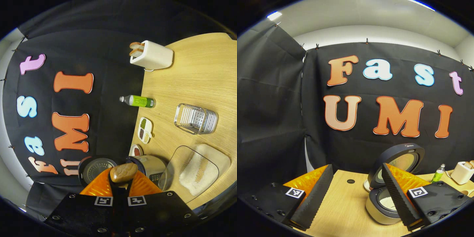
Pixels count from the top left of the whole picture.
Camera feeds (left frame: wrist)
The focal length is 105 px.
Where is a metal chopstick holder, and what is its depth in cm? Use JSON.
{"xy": [196, 118], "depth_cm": 26.4}
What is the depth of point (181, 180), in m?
0.291
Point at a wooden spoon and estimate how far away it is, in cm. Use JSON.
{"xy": [123, 172], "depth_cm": 11.2}
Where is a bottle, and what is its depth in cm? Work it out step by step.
Pixel: (138, 100)
Opposite edges: (119, 99), (154, 102)
Size in the image = √((154 − 119)² + (102 − 99)²) = 35 px
Actual size ≈ 20.0 cm
Depth = focal length × actual size / size in the image = 105 × 20.0 / 35 = 60.0 cm
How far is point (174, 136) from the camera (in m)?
0.409
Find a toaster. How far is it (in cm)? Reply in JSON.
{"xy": [152, 56], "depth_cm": 35.7}
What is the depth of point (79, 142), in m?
0.839
